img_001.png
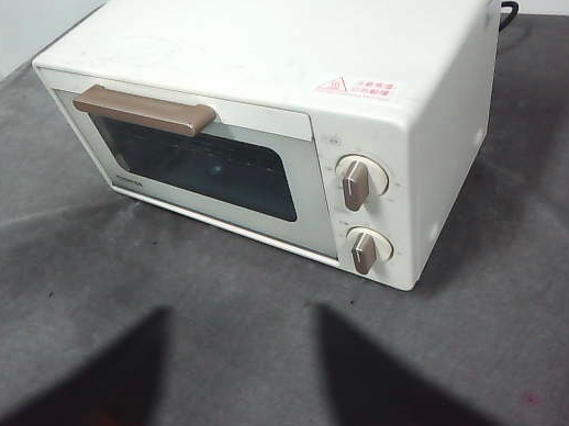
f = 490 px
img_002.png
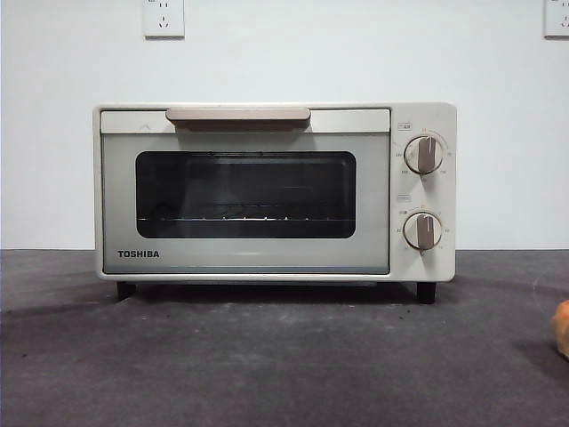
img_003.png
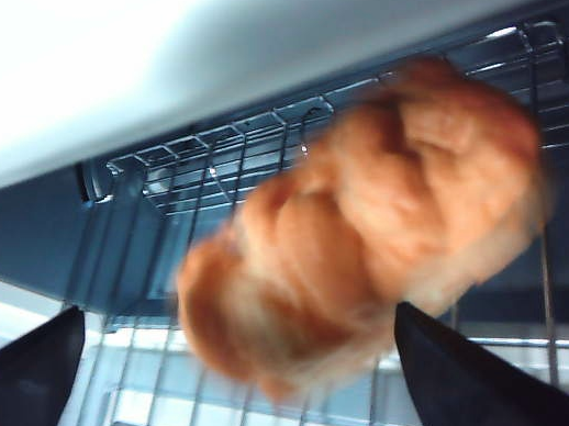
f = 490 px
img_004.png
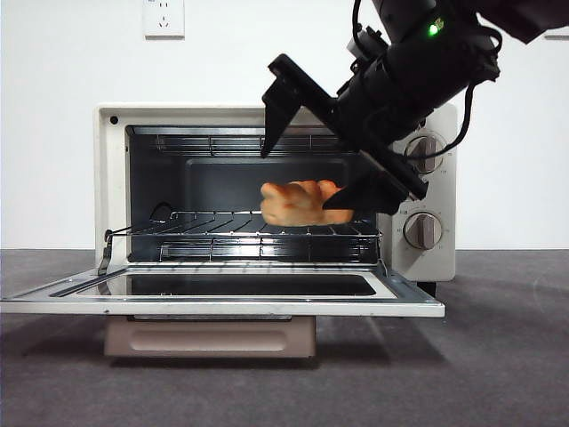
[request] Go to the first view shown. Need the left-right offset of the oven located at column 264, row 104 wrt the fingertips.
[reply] Estimate: 1.6 centimeters right.
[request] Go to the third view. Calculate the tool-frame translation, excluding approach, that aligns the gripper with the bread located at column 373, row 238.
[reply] It needs 3.3 centimeters right and 1.9 centimeters up.
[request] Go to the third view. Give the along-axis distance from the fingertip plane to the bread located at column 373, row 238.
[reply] 0.8 centimeters forward.
